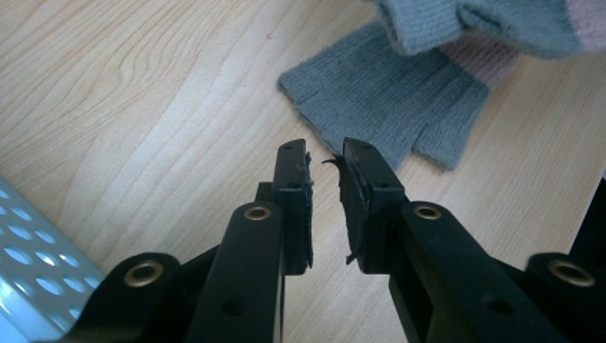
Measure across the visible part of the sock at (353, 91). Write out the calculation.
Actual span ≈ 13.8 cm
Endpoints: (278, 84), (482, 104)
Apparent span = √((482 − 278)² + (104 − 84)²) = 205 px
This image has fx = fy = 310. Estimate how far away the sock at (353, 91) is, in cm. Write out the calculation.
Depth = focal length × actual span / apparent span = 310 × 13.8 / 205 = 20.9 cm
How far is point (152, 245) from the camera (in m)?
0.159
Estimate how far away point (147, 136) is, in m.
0.175
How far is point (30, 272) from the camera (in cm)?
10.1
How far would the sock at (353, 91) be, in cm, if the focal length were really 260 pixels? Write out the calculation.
Depth = focal length × actual span / apparent span = 260 × 13.8 / 205 = 17.5 cm
